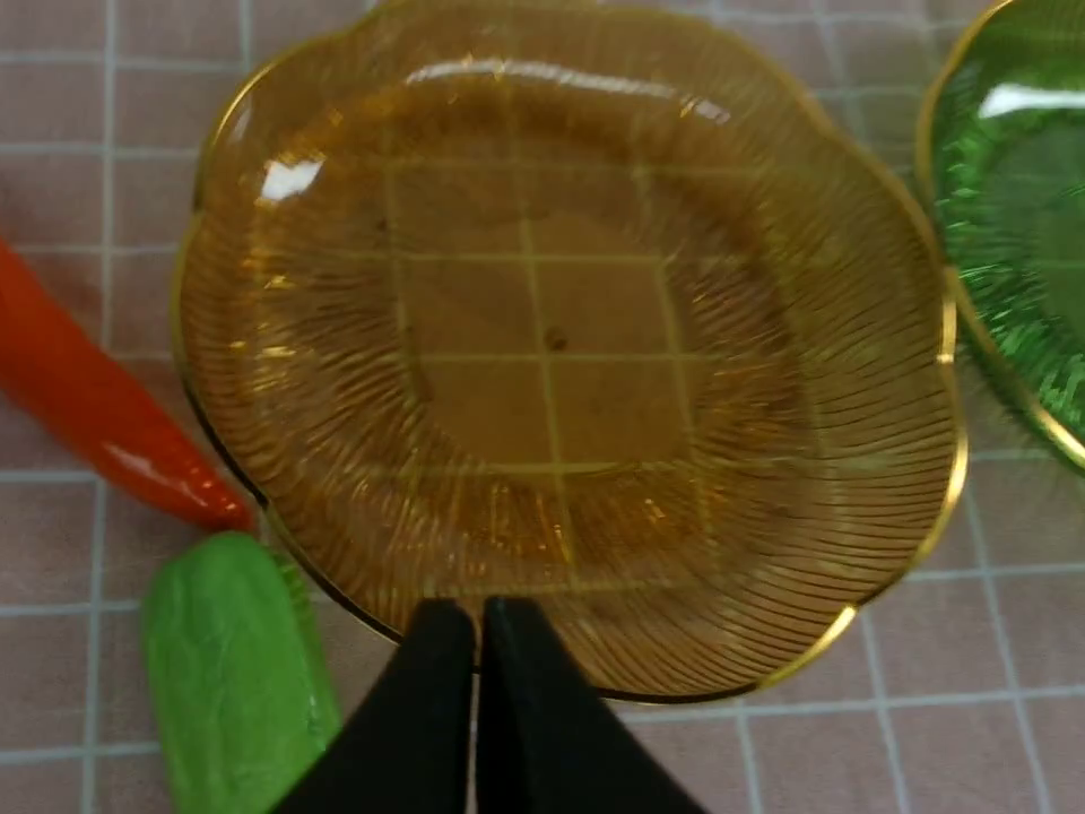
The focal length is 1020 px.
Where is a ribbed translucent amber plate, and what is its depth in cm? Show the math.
Position in the image: (565, 314)
Opposite edges: (175, 318), (950, 377)
Span in the image = sqrt((950 - 175)^2 + (377 - 318)^2) = 777 px
True span: about 24.3 cm
Distance from the camera = focal length * true span / span in the image = 1020 * 24.3 / 777 = 31.9 cm
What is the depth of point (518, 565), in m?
0.316
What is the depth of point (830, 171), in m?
0.350
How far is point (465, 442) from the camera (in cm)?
32.7
